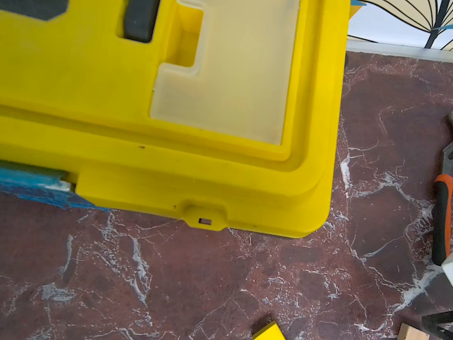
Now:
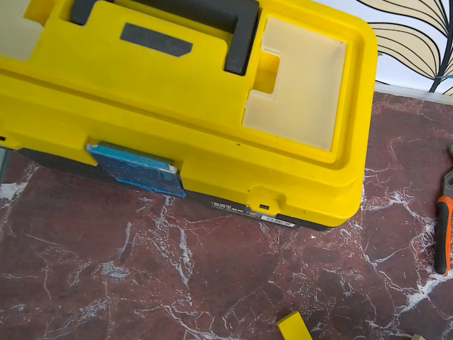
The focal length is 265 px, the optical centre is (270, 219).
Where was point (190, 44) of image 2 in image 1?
[65, 1]
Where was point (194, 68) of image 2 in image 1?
[72, 36]
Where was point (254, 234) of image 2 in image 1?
[222, 236]
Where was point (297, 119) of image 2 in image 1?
[231, 101]
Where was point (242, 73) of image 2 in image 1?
[147, 39]
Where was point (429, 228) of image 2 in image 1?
[426, 213]
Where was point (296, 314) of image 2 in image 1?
[273, 325]
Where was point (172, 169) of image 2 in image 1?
[65, 186]
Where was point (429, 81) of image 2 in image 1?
[425, 34]
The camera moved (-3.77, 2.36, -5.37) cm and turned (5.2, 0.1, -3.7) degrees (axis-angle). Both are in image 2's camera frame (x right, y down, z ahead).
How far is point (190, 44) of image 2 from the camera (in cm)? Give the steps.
Same point in image 1: (65, 1)
Lens distortion: small, but non-square pixels can throw off triangulation
Estimated depth ≈ 19.4 cm
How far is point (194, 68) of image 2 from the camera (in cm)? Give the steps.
Same point in image 1: (72, 36)
Lens distortion: small, but non-square pixels can throw off triangulation
Estimated depth ≈ 19.1 cm
